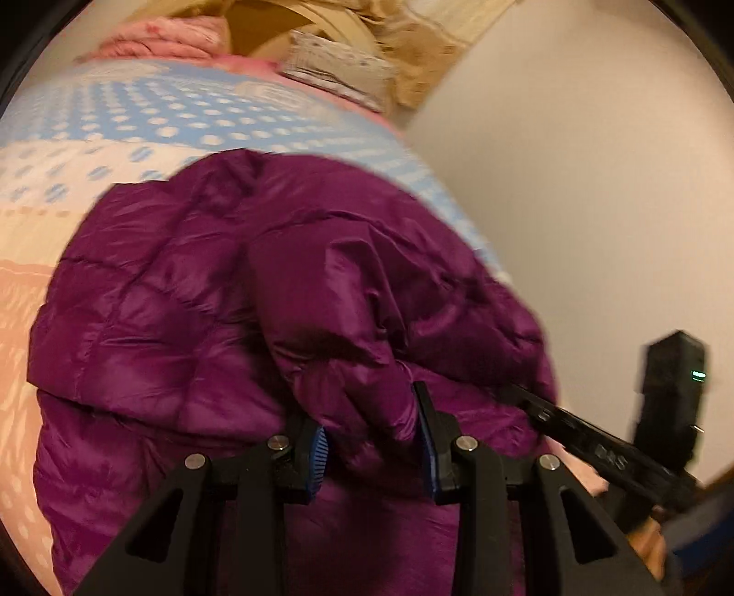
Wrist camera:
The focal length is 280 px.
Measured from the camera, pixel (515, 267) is 1.375 m away.
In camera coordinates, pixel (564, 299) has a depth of 1.110 m.
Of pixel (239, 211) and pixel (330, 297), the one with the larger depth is pixel (239, 211).
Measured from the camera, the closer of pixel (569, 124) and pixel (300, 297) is pixel (300, 297).
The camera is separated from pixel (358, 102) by 1.029 m.
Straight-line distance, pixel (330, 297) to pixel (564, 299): 1.383 m.
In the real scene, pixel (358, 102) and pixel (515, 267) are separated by 1.163 m, point to point.
